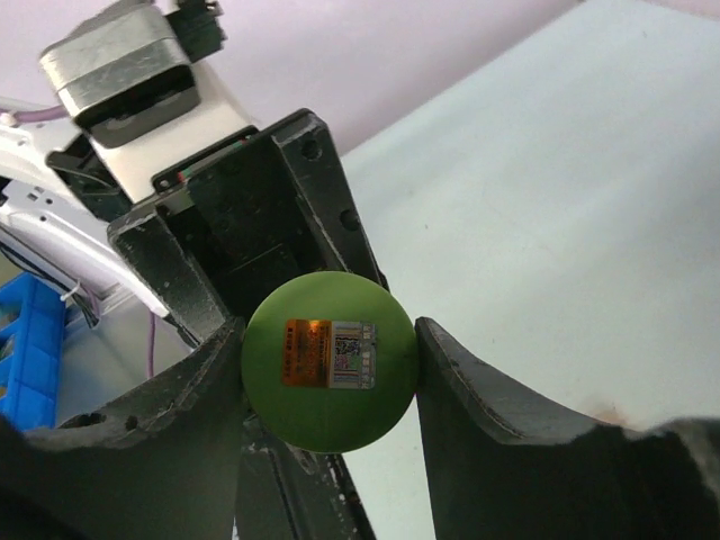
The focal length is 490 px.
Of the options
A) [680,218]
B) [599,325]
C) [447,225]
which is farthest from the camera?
[447,225]

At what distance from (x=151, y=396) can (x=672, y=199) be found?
58.6 cm

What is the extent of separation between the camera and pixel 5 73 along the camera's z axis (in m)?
0.59

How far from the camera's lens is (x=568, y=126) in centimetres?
64.8

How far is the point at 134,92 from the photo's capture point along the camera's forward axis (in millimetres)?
149

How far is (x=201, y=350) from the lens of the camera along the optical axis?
110 millimetres

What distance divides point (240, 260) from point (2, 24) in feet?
1.95

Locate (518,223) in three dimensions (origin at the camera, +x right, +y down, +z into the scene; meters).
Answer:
(0.188, -0.056, 0.588)

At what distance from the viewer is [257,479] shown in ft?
1.68

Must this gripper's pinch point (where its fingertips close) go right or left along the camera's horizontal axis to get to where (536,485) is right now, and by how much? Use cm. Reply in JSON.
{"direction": "right", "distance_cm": 2.8}

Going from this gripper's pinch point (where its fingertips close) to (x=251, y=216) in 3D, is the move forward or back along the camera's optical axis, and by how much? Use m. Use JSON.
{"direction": "forward", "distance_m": 0.057}

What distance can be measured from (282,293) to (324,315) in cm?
1.3

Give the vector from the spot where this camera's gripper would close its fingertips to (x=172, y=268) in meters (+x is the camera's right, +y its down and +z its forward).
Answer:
(-0.064, -0.018, 0.033)

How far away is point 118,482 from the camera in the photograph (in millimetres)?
52

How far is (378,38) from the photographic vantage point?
759mm

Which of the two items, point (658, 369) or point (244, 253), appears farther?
point (658, 369)

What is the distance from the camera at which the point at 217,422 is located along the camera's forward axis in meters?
0.09

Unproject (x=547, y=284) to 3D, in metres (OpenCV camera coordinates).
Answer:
(0.199, 0.015, 0.526)

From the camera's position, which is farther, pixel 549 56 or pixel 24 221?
pixel 549 56

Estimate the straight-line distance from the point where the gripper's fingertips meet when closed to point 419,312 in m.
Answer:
0.43

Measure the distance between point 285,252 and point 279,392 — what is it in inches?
4.16

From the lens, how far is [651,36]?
2.259ft

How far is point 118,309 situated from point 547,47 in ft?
2.68

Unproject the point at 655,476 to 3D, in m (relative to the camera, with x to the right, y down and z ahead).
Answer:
(0.024, 0.017, 0.040)

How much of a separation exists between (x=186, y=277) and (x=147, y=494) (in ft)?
0.44

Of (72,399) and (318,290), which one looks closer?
(318,290)

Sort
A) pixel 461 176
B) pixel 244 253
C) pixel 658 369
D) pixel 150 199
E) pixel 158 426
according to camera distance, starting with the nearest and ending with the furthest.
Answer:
pixel 158 426
pixel 150 199
pixel 244 253
pixel 658 369
pixel 461 176
